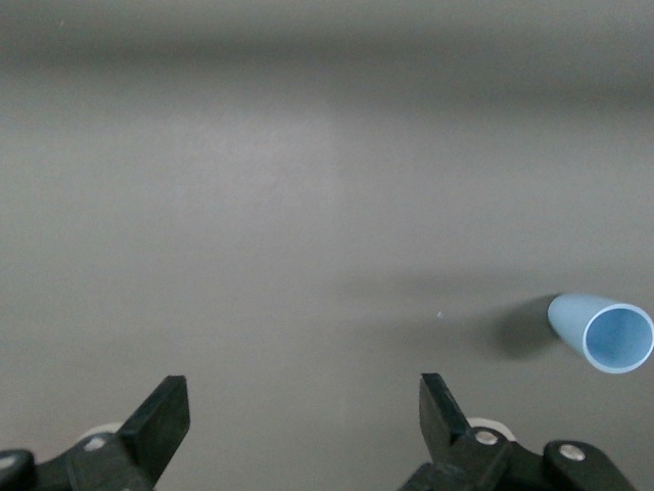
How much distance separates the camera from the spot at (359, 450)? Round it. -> 57 centimetres
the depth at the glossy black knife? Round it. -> not visible
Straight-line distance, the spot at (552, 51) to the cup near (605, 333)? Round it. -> 37 centimetres
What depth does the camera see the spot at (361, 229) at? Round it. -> 53 centimetres
